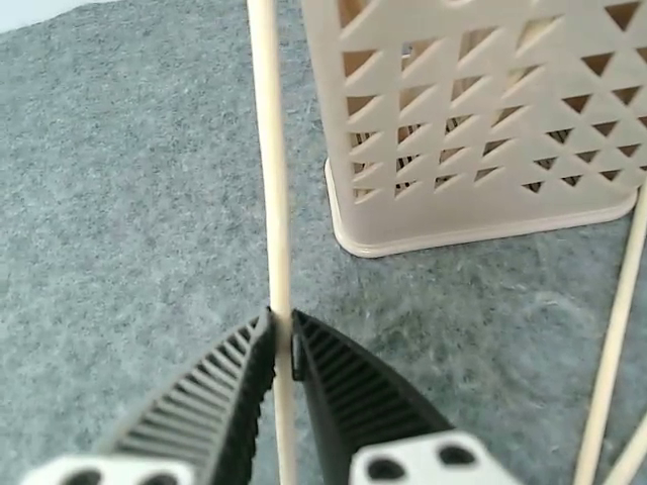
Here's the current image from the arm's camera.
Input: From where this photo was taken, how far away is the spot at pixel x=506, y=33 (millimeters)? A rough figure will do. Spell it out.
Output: one hundred twenty-seven millimetres
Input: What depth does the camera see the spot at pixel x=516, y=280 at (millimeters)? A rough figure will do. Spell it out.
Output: two hundred nine millimetres
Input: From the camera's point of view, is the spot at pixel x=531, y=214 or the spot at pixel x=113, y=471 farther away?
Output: the spot at pixel x=531, y=214
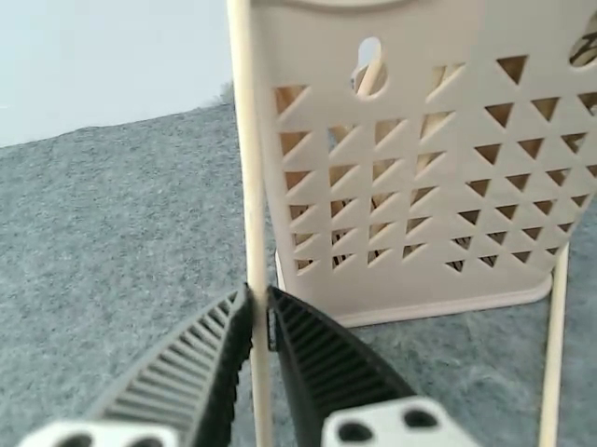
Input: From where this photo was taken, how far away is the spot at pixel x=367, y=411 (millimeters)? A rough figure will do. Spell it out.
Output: seventy-six millimetres
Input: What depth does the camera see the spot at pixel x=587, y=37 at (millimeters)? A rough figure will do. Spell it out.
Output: one hundred forty millimetres
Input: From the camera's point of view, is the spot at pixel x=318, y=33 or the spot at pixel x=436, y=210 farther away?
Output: the spot at pixel x=436, y=210
